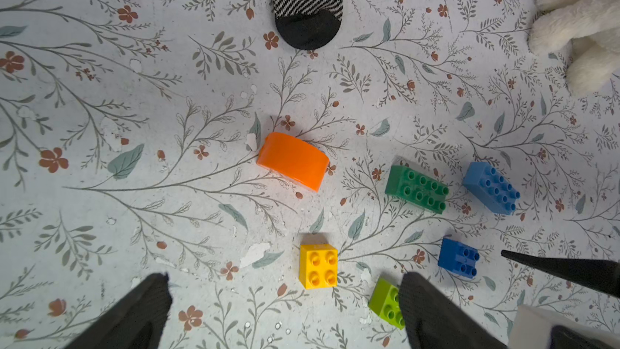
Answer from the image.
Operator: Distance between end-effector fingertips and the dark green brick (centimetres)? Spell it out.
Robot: Twenty-two centimetres.
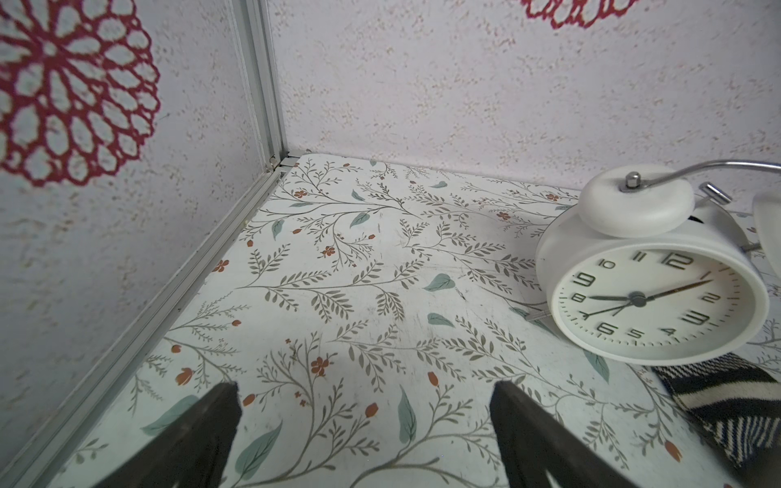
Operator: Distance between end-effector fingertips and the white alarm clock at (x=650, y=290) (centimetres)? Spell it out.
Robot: Twenty centimetres.
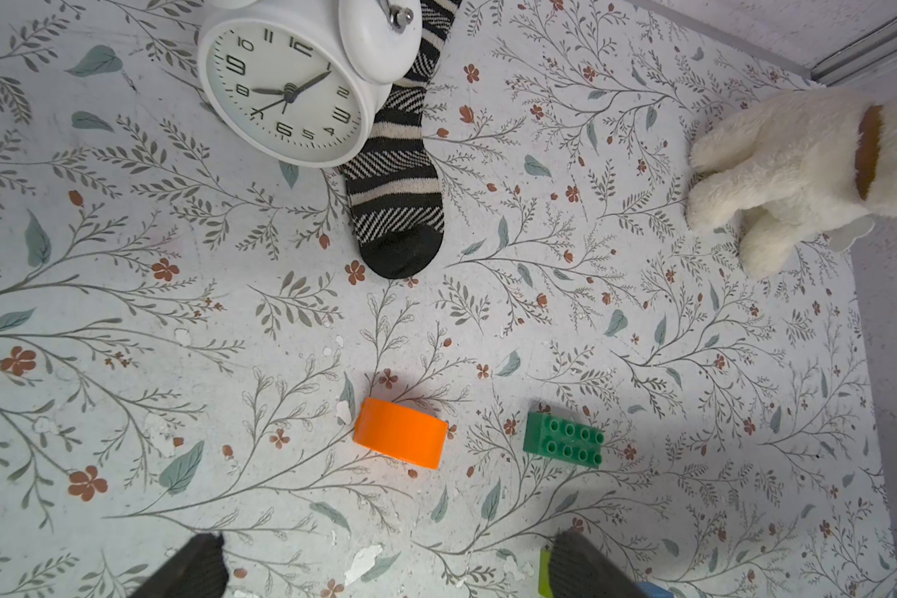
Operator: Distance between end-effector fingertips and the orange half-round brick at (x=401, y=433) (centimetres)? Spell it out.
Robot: Seventeen centimetres.
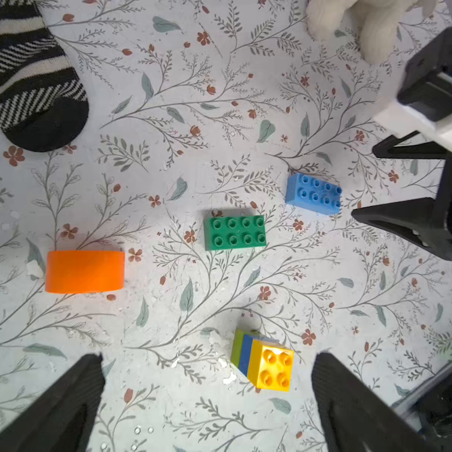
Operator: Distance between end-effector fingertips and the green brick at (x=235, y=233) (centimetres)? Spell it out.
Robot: Seventeen centimetres.
